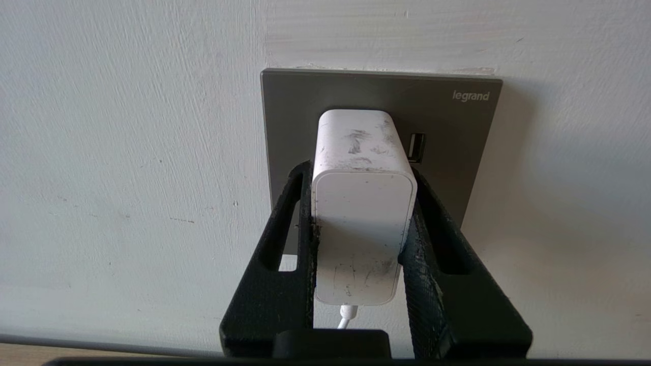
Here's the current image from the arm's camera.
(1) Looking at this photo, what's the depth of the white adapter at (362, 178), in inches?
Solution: 3.6 in.
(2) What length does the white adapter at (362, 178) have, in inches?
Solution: 2.8 in.
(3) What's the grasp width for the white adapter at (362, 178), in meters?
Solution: 0.029 m.
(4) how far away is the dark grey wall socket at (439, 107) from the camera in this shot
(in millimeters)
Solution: 128 mm.
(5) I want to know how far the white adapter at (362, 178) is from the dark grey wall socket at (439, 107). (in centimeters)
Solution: 5.8 cm.
